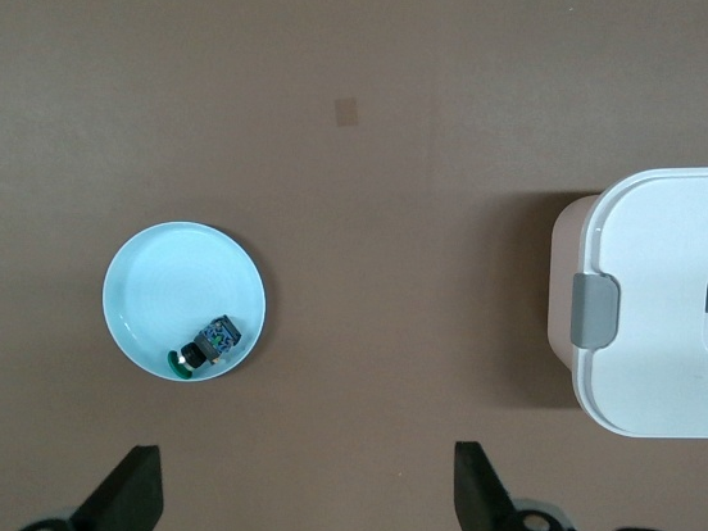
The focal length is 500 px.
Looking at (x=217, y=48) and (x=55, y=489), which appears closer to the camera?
(x=217, y=48)

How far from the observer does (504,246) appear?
573 mm

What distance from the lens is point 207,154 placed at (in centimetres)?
55.6

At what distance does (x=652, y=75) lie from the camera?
1.805ft

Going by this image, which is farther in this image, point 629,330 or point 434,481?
point 434,481

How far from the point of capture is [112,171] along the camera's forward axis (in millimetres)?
557

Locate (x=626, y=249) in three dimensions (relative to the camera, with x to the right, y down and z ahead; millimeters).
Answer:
(229, -14, 421)

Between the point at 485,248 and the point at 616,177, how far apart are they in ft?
0.546

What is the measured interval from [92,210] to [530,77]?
0.515 metres

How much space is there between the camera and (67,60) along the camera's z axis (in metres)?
0.540

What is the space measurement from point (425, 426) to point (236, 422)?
0.228m

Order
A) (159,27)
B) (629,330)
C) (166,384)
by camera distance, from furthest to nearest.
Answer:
(166,384), (159,27), (629,330)

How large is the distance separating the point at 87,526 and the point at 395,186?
48.7 cm

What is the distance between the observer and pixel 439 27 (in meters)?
0.541

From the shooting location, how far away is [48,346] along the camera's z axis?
58.3 centimetres

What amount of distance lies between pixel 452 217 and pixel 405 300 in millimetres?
109

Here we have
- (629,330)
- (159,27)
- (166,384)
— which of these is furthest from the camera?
(166,384)

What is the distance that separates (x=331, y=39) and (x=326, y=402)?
41.5cm

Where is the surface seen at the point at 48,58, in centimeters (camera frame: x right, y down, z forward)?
(-34.0, -23.0, 53.9)

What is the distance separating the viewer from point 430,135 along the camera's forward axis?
1.823 feet

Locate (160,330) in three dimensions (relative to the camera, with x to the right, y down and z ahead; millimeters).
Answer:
(-227, 76, 578)

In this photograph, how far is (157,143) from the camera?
0.553 m

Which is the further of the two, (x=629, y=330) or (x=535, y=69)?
(x=535, y=69)
